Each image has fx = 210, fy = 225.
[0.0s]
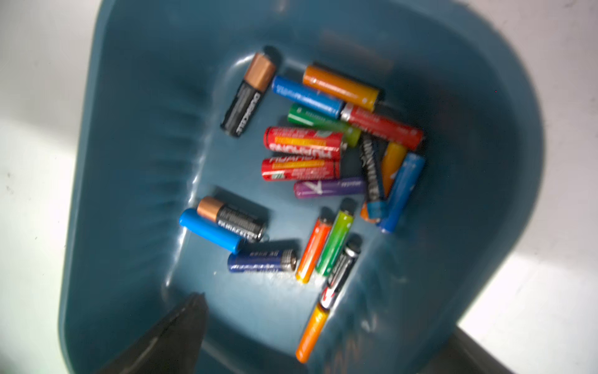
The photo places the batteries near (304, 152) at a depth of 12.5 centimeters.
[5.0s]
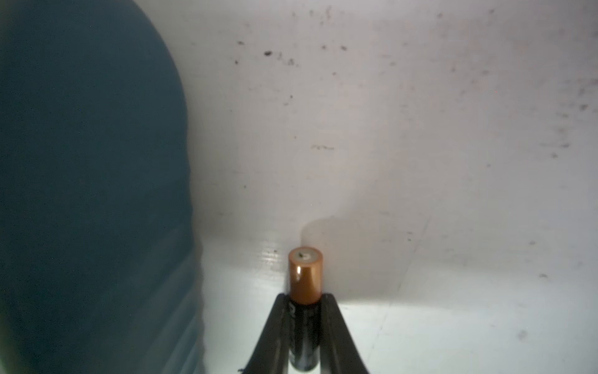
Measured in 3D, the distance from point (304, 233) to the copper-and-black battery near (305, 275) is 1.7 centimeters.
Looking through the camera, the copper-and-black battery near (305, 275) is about 8.0 centimeters away.
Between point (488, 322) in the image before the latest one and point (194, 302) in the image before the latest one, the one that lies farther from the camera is point (488, 322) in the image before the latest one.
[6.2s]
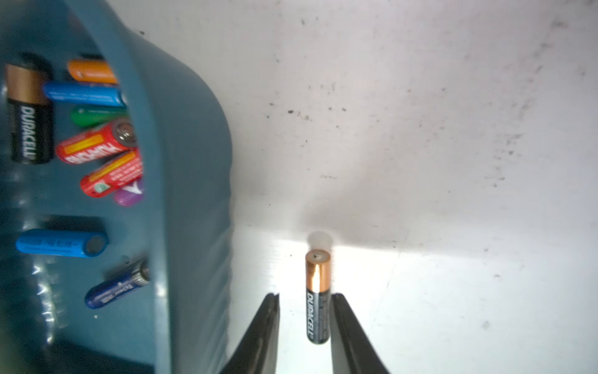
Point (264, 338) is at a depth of 7.3 centimeters.
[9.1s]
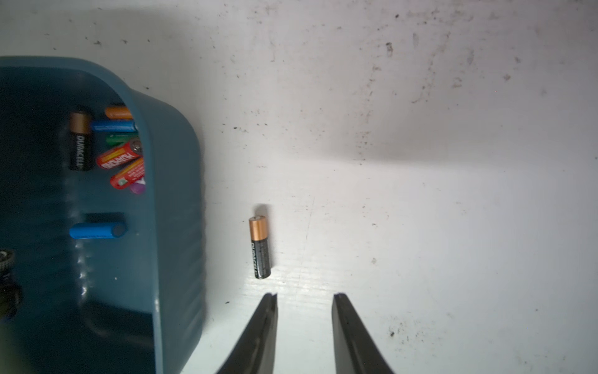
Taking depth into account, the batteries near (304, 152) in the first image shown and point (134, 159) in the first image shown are 10.5 centimeters apart.
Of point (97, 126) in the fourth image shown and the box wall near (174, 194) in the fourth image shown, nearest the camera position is the box wall near (174, 194) in the fourth image shown.
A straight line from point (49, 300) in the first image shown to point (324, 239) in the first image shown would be 31.8 centimeters long.
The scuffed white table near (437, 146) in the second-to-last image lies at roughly 9.9 centimeters from the camera.
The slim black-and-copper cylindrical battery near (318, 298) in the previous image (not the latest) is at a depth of 11.0 centimeters.
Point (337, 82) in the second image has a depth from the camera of 7.1 centimeters.
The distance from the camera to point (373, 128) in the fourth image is 15.6 centimeters.
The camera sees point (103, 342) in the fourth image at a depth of 20.8 centimeters.
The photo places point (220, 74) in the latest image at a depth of 16.6 centimeters.
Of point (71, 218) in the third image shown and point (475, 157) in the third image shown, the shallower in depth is point (475, 157) in the third image shown.
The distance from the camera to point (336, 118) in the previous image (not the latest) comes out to 10.1 centimeters.
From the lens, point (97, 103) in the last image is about 18.3 centimeters away.
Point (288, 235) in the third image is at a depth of 11.7 centimeters.
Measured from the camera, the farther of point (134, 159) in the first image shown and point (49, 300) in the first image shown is point (49, 300) in the first image shown.
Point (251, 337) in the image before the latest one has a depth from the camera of 6.9 centimeters.
